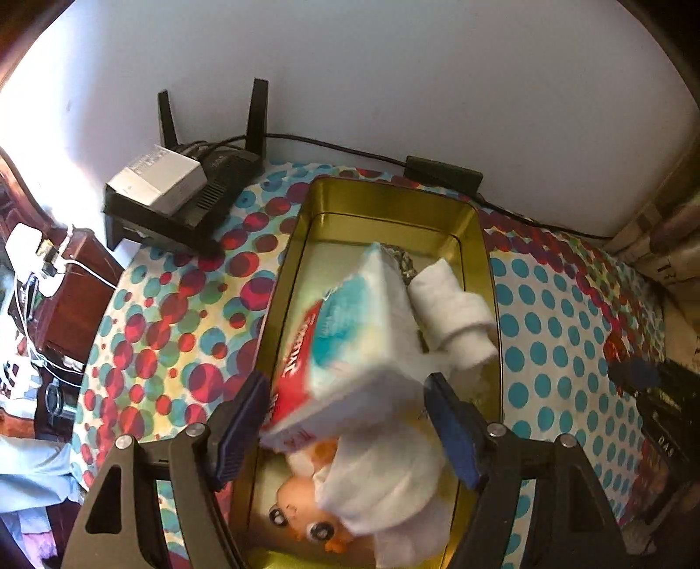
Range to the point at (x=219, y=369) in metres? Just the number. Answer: 0.193
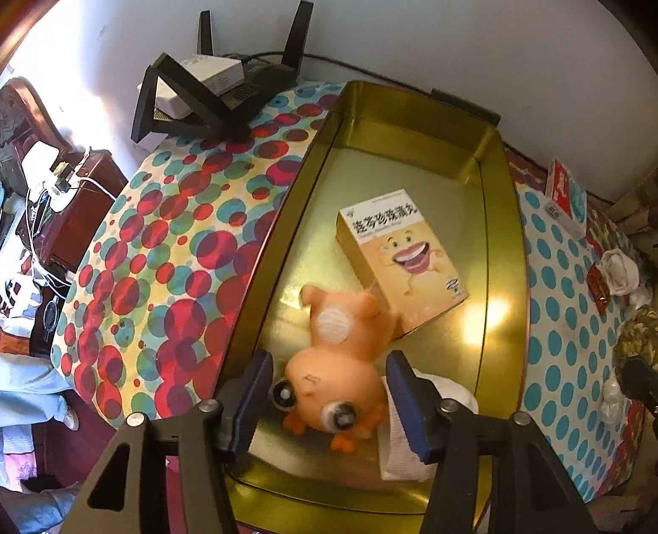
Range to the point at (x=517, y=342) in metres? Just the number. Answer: 0.118
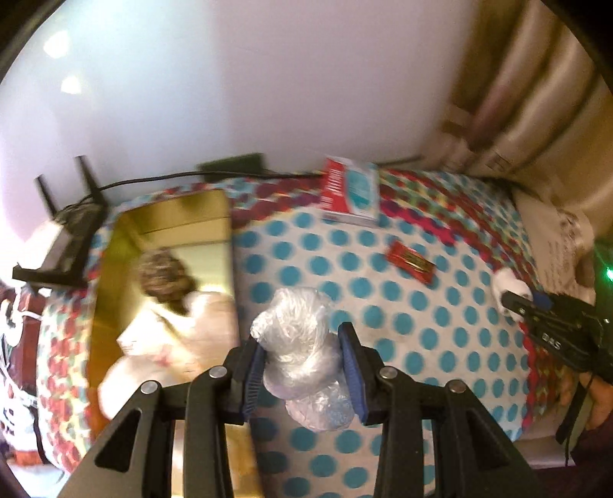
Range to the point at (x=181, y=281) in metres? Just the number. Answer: 0.197
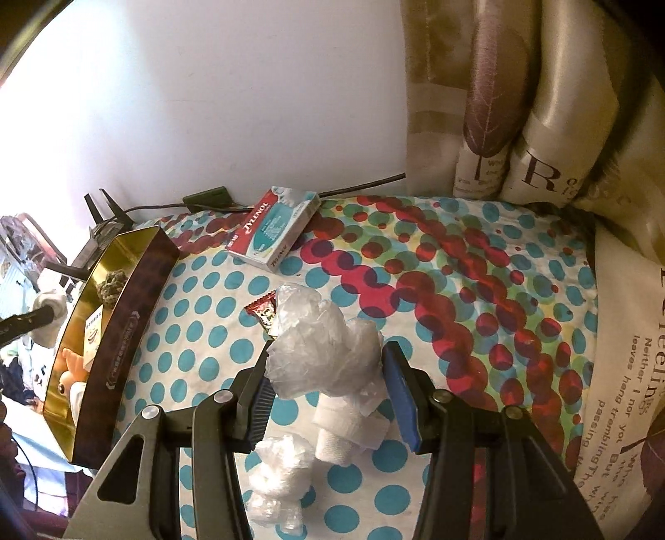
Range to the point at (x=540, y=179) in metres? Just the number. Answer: 0.163
